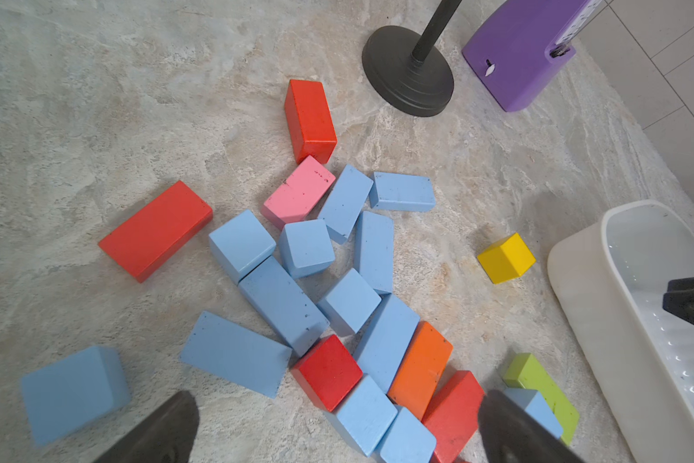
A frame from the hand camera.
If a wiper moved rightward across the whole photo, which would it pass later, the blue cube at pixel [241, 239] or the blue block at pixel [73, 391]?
the blue cube
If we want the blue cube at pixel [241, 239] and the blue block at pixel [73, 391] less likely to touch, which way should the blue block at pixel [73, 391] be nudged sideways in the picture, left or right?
left
